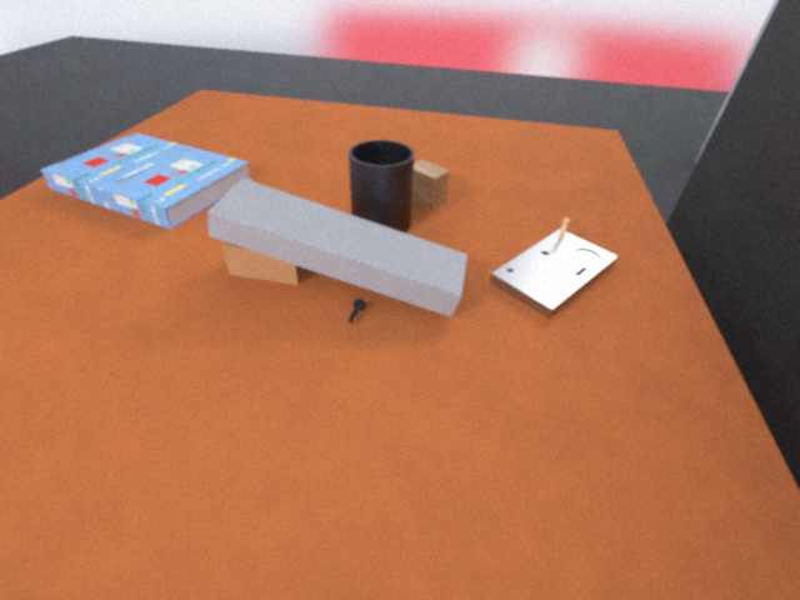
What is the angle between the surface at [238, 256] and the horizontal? ~90 deg
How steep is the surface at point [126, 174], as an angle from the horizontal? ~0 deg
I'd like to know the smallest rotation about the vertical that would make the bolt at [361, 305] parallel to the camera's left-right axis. ~73 deg
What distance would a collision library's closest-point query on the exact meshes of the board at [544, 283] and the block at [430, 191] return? ~13.8 centimeters
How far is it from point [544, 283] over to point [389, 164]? ~22.1 centimeters
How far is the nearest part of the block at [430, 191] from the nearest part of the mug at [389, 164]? ~1.1 centimeters
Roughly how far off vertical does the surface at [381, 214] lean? ~0 deg
